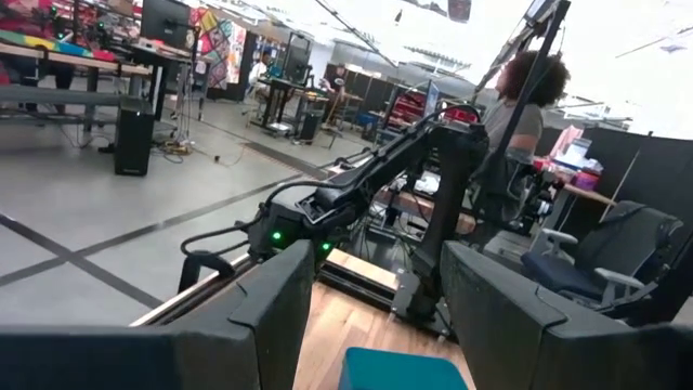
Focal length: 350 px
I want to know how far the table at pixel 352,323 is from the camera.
0.68 m

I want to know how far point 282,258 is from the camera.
0.09 m

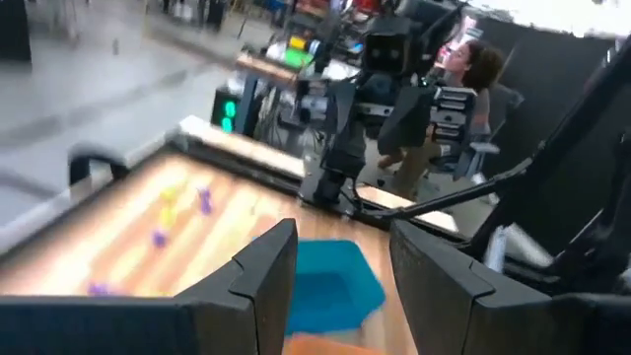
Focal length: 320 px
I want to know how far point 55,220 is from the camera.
0.45 m

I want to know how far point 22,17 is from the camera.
2.47 m

